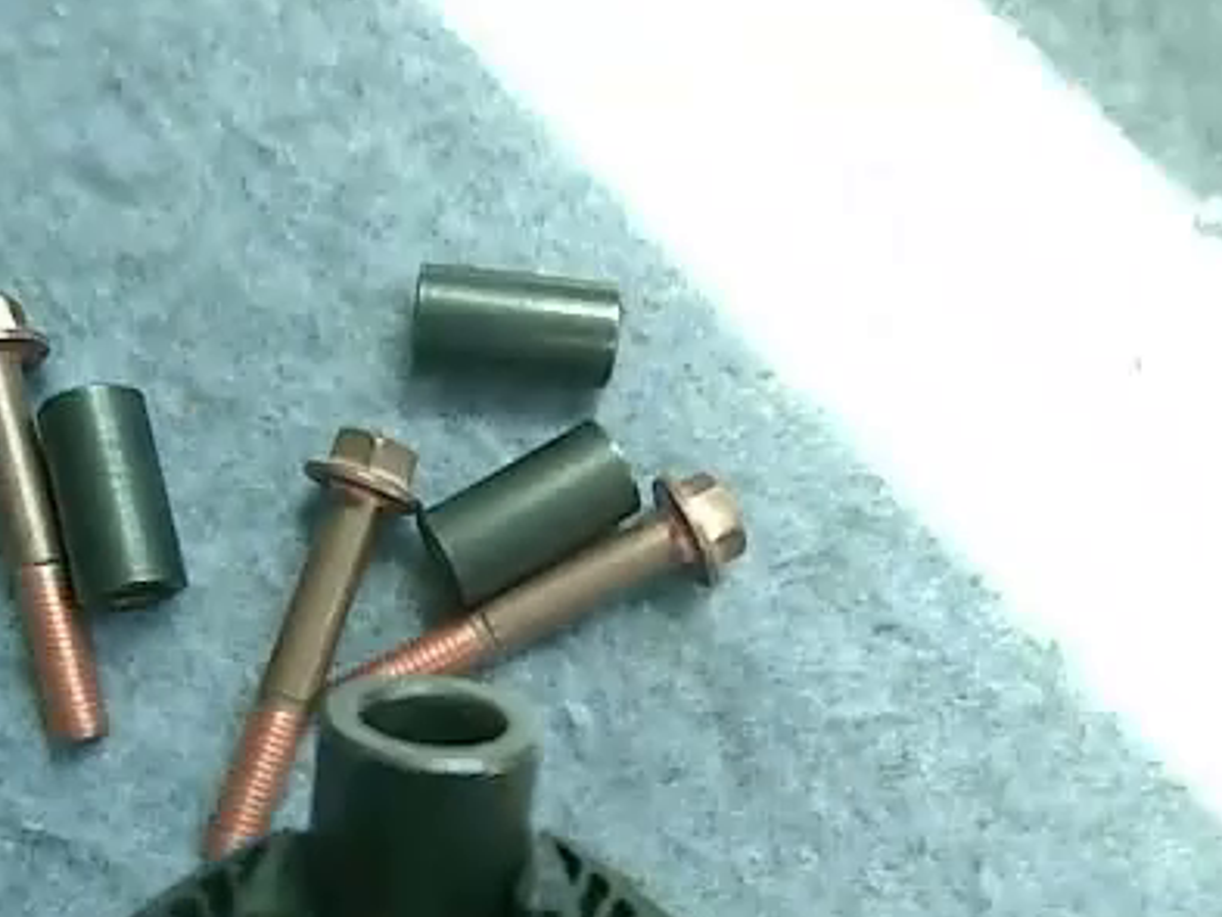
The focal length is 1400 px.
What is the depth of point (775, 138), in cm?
25.8
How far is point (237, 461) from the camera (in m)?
0.243
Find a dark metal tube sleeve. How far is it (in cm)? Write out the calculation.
Location: (421, 837)
Opposite edges: (310, 896), (511, 915)
Size in pixels = sqrt((511 - 310)^2 + (915 - 896)^2) = 202 px
Physical size: about 1.7 cm
Distance = focal length * physical size / size in pixels = 1400 * 1.7 / 202 = 11.8 cm
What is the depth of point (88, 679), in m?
0.232
